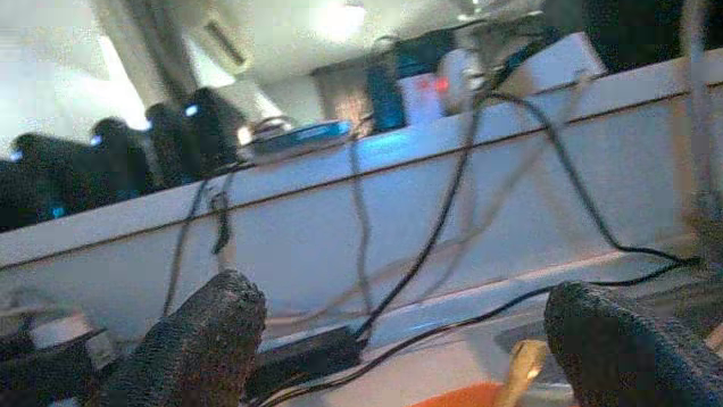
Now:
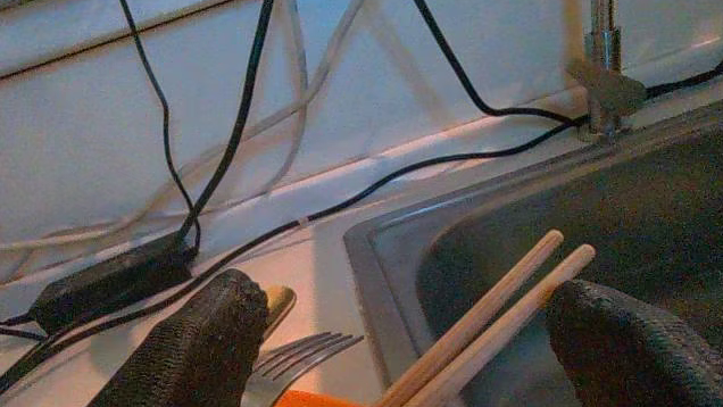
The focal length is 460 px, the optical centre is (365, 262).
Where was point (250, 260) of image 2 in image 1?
[410, 354]
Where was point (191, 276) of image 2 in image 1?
[362, 361]
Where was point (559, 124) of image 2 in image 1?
[673, 263]
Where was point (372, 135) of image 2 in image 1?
[514, 262]
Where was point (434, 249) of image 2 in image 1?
hidden
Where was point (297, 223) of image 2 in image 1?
[448, 327]
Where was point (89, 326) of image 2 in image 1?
[282, 393]
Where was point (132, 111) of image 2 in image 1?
[340, 230]
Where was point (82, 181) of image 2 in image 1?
[289, 278]
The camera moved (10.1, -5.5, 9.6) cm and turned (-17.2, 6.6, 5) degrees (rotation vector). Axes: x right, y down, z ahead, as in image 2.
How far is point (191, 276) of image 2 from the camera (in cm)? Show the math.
Match in image 1: (362, 361)
Lens distortion: small
Corrected for the turn = (362, 361) rotated by (17.2, -6.6, -5) degrees = (312, 224)
Shift in x = 312 - 191 = 121 px
Pixels from centre = 312 - 365 = -53 px
Depth = (focal length × move right - pixels from centre × move ahead) / shift = (460 × 10.1 - (-53) × 9.6) / 121 = (4646 - (-508.8)) / 121 = 5154.8 / 121 = 42.6 cm
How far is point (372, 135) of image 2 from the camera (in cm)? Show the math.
Match in image 1: (514, 262)
Lens distortion: small
Corrected for the turn = (514, 262) rotated by (17.2, -6.6, -5) degrees = (456, 111)
Shift in x = 456 - 372 = 84 px
Pixels from centre = 456 - 365 = 91 px
Depth = (focal length × move right - pixels from centre × move ahead) / shift = (460 × 10.1 - 91 × 9.6) / 84 = (4646 - 873.6) / 84 = 3772.4 / 84 = 44.9 cm
